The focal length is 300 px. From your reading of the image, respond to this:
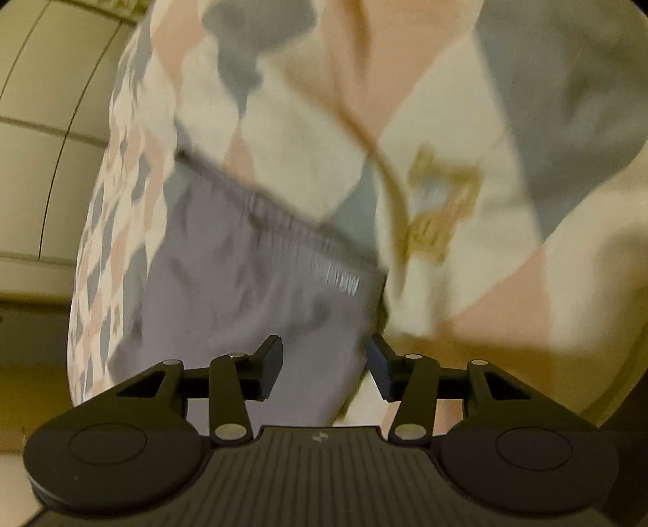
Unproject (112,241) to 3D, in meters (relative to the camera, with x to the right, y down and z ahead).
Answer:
(-0.536, -0.098, 0.612)

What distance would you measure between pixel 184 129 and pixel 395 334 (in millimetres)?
331

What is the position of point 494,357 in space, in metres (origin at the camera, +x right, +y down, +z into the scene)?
(0.092, 0.042, 0.145)

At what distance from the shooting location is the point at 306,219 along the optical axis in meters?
0.23

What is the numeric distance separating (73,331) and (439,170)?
1.42 meters

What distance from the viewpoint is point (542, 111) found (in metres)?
0.11

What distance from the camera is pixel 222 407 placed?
0.219 feet

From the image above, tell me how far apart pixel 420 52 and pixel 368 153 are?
81 mm

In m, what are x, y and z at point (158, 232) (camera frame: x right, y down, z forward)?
(-0.263, -0.074, 0.417)

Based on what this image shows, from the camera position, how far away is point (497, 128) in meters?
0.13

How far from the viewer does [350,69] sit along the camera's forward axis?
0.17 m

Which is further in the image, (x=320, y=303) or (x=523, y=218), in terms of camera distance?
(x=320, y=303)

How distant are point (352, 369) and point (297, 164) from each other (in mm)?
161

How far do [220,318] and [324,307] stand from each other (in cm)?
13.8

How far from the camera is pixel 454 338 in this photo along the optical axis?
15.9 centimetres

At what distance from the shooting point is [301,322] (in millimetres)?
224

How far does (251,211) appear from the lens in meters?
0.27

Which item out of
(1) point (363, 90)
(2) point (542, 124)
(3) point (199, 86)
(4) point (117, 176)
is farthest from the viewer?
(4) point (117, 176)

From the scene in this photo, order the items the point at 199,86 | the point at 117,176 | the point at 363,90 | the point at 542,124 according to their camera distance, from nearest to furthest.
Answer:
the point at 542,124, the point at 363,90, the point at 199,86, the point at 117,176

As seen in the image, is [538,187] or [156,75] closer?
[538,187]

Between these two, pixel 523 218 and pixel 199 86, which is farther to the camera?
pixel 199 86

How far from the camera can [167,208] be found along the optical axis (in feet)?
1.31

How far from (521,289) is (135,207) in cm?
63.7
